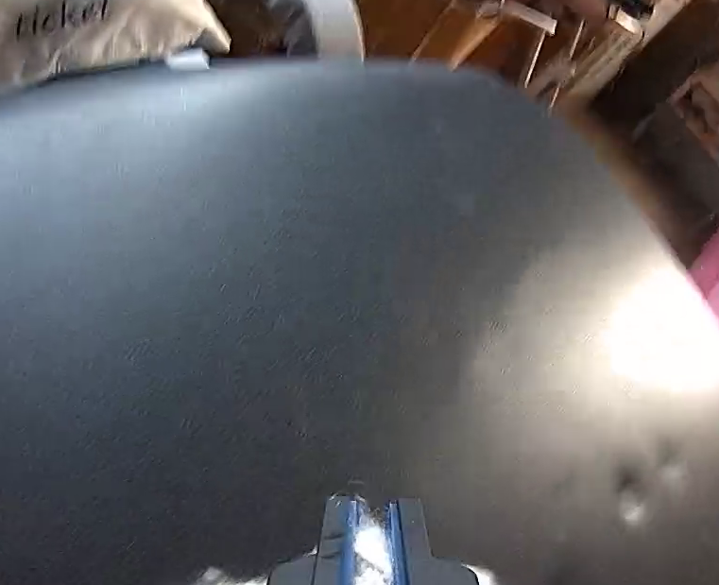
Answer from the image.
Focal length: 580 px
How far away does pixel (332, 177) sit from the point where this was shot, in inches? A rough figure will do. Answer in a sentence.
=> Pixel (332, 177) sits 11 in from the camera.
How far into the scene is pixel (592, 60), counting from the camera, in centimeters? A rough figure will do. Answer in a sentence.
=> In camera coordinates, pixel (592, 60) has a depth of 150 cm.
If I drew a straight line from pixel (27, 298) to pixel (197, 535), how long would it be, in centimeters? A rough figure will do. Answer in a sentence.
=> Between pixel (27, 298) and pixel (197, 535), the distance is 10 cm.
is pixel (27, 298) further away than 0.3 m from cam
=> nope
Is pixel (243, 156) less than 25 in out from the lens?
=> yep
